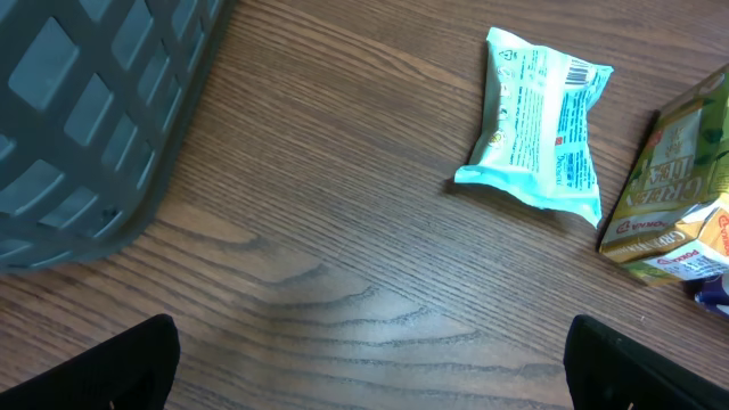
Q1. Should the gripper go up or down in the onboard camera view so it's aimed squarely at the large grey plastic basket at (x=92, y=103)?
A1. Move up in the image.

Q2. Measured only along the gripper's pointing direction, how far away from the fingertips is the green stick packet at (x=673, y=181)?
A2. Roughly 4.8 inches ahead of the tips.

Q3. how far ahead of the gripper tips is the large grey plastic basket along its axis
A3. Something like 2.1 inches.

Q4. how much to nudge the hand left or right for the large grey plastic basket
A4. Maybe 3.5 inches left.

Q5. Left or right: which way must the jaws travel to line up with the teal packet at (x=541, y=120)?
A5. Right for the teal packet at (x=541, y=120).

